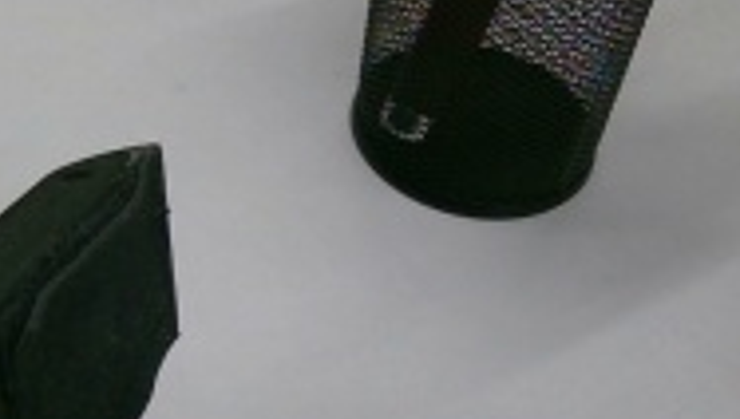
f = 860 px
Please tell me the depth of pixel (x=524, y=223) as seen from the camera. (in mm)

265 millimetres.

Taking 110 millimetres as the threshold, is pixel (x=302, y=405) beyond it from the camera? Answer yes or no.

Yes.

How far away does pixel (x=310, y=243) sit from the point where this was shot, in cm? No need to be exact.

25 centimetres.

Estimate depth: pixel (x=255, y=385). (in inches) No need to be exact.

9 inches.

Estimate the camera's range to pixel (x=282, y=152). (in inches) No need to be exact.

11 inches.

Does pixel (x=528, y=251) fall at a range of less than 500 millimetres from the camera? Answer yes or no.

Yes.

